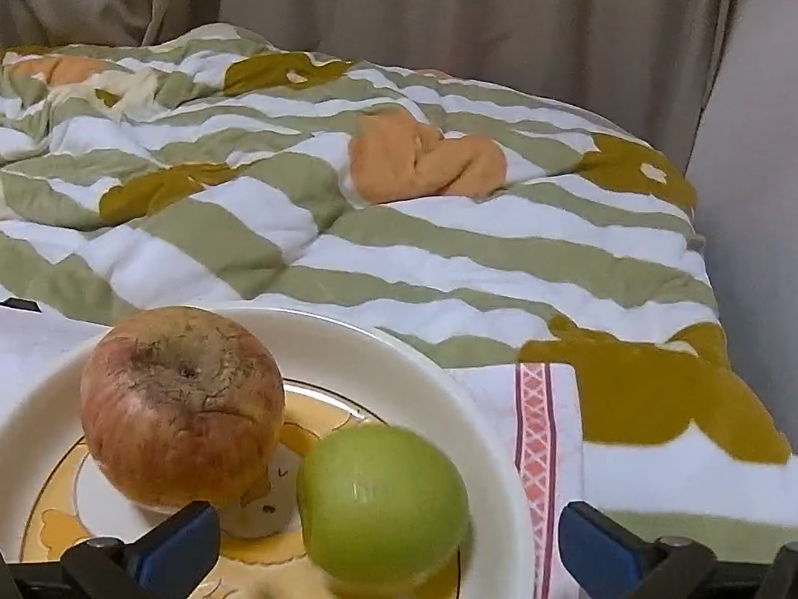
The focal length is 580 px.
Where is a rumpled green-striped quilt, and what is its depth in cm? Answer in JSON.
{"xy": [377, 220], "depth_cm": 69.4}
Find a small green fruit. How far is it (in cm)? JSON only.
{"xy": [381, 507], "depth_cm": 16.3}
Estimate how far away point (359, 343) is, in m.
0.23
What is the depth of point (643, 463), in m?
0.36
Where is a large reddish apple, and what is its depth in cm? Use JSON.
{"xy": [182, 406], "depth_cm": 16.3}
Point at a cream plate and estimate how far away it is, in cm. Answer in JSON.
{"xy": [13, 438], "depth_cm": 18.9}
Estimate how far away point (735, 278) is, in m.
0.83
